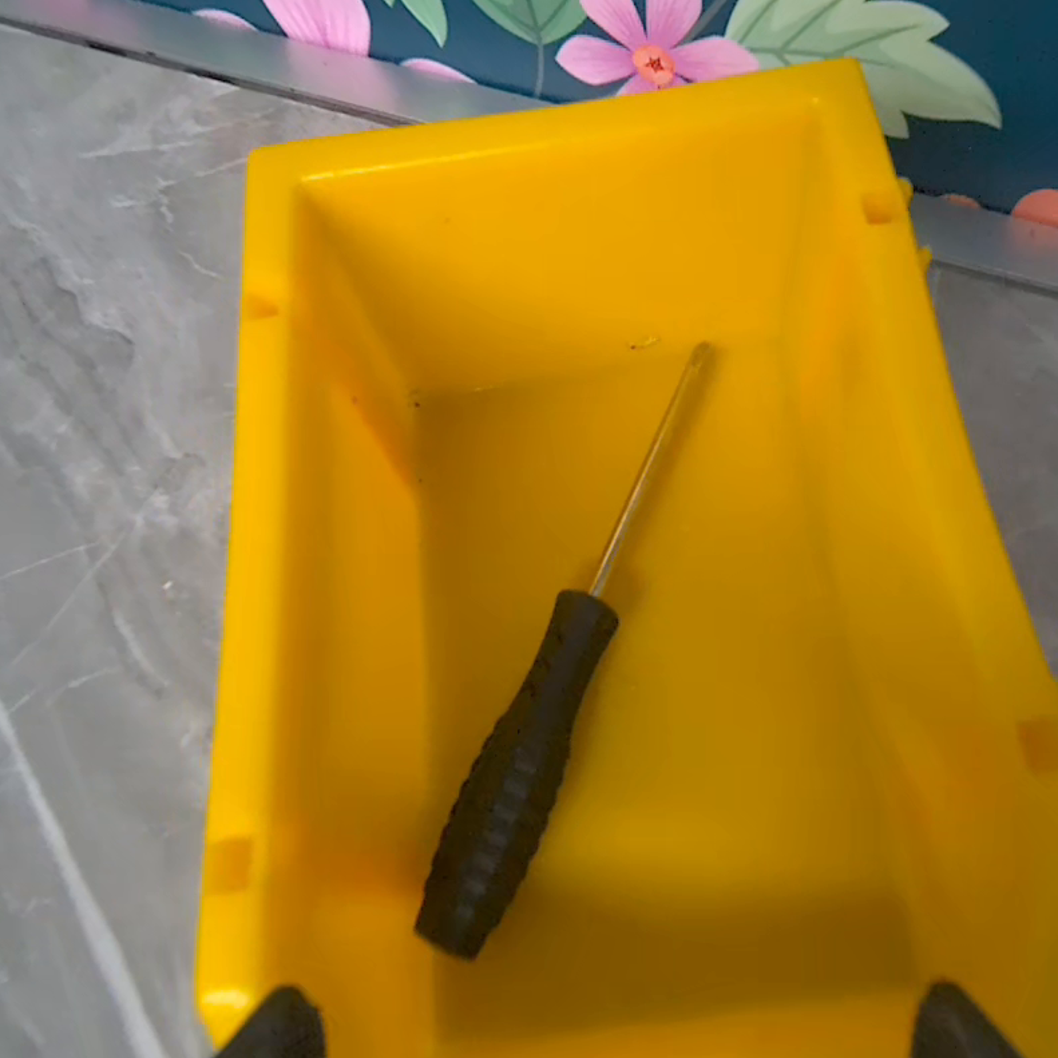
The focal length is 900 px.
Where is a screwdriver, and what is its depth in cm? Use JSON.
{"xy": [504, 801], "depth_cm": 18.0}
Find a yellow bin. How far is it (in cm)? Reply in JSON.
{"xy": [825, 835], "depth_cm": 18.8}
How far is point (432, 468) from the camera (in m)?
0.228
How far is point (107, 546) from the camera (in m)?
0.233
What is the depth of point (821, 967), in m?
0.179
